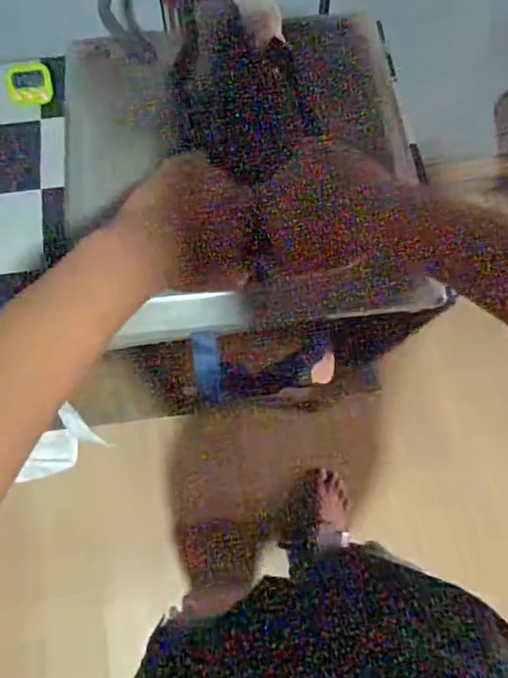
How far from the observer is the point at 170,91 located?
1.953 ft

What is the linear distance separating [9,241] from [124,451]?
835 mm

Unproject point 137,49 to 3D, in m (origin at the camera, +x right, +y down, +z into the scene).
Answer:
(-0.133, -0.332, 0.569)

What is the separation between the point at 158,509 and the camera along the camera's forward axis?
1.518m

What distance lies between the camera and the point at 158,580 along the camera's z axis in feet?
5.032

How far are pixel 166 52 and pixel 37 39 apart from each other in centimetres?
40.3

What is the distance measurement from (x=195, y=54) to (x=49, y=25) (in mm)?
427

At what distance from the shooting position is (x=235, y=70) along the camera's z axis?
0.592m

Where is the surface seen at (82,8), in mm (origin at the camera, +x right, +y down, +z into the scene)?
(-290, -558, 827)

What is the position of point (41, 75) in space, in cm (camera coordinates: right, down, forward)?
(-33.4, -41.4, 77.6)

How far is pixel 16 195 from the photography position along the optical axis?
0.822 metres

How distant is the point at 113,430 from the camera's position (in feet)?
4.895

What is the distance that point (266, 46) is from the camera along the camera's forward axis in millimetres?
580

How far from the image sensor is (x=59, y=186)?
77.0cm

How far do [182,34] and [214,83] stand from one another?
0.210 ft

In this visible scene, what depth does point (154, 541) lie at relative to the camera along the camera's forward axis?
5.054 feet

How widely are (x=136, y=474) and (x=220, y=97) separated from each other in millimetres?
1168

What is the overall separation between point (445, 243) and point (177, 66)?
1.464ft
